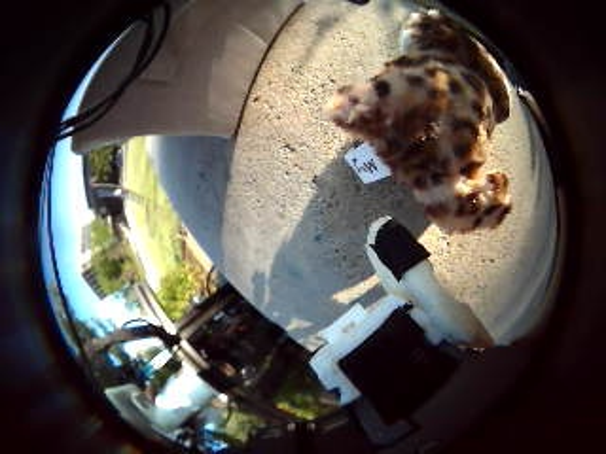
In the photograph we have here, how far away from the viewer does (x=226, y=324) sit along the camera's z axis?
389 millimetres

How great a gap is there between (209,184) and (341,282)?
21.8 cm

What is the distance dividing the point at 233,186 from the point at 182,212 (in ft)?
0.72

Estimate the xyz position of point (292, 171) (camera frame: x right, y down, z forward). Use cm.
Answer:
(-0.8, -4.6, 12.3)

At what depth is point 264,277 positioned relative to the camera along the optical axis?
19.8cm

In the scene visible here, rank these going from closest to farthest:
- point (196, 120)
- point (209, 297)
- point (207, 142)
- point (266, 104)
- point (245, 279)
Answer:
point (196, 120) → point (266, 104) → point (207, 142) → point (245, 279) → point (209, 297)

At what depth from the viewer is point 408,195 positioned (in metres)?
0.09

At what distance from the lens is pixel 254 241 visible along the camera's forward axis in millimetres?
178

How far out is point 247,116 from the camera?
0.393ft

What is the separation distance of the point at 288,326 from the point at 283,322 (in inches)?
0.50

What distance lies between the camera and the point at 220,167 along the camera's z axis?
0.526ft

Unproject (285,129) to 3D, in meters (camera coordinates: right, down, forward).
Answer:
(-0.015, -0.082, 0.111)

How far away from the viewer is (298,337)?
0.770 feet

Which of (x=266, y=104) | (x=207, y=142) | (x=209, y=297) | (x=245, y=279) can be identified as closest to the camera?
(x=266, y=104)

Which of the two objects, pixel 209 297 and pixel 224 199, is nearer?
pixel 224 199

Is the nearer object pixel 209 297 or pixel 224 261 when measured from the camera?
pixel 224 261

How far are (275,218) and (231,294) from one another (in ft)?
1.02

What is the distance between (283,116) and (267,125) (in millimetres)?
18

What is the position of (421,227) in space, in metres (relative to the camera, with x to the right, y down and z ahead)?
(0.094, 0.004, 0.093)

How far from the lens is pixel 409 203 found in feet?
0.30

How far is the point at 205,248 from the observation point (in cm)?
26.5

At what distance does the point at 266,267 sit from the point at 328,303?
0.09m

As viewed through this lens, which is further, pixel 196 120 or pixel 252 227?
pixel 252 227
